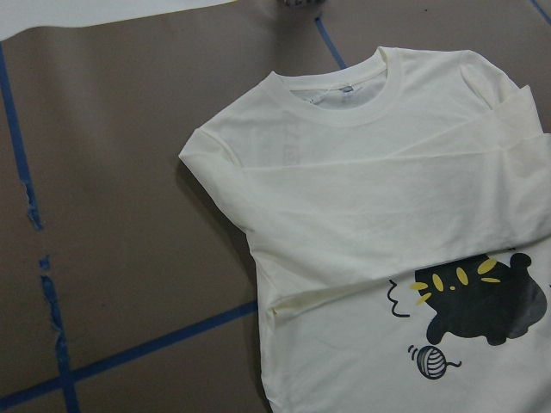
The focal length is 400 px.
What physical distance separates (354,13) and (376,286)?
397mm

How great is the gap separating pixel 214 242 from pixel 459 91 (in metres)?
0.399

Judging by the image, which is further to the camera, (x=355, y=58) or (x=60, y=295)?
(x=355, y=58)

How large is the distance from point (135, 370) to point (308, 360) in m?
0.151

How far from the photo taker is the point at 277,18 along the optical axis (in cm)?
54.0

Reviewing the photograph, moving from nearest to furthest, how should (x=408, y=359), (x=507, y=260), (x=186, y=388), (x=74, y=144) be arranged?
(x=186, y=388), (x=408, y=359), (x=74, y=144), (x=507, y=260)

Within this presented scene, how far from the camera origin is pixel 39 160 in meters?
0.396

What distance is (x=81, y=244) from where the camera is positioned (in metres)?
0.371

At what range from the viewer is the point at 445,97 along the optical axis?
0.541 m

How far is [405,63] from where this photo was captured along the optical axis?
55.2cm

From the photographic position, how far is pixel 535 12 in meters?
0.665

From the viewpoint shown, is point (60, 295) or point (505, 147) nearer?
point (60, 295)

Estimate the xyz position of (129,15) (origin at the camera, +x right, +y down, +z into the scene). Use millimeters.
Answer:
(-182, -239, 496)

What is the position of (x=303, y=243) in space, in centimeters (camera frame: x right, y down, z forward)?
(2.8, 3.6, 41.1)

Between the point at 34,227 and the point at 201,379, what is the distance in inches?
8.10

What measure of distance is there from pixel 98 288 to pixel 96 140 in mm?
157

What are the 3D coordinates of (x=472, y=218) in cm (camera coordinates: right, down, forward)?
(22.7, 1.2, 46.3)

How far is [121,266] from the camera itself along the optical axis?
370mm

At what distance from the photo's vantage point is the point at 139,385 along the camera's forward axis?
0.333m

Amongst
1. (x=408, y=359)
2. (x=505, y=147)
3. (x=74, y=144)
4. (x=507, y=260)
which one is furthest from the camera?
(x=505, y=147)

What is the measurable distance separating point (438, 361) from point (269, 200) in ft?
0.757

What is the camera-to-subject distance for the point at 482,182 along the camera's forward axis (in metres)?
0.490

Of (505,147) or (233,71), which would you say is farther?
(505,147)
